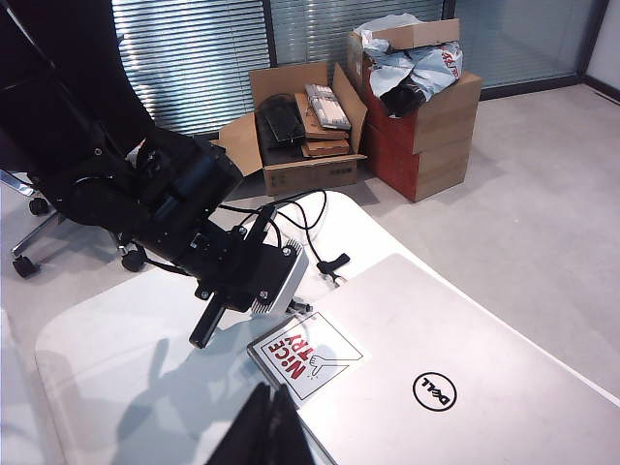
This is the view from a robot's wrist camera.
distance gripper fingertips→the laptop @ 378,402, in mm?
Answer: It measures 346 mm.
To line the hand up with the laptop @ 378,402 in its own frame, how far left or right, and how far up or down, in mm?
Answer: Go 63 mm to the right and 270 mm down.
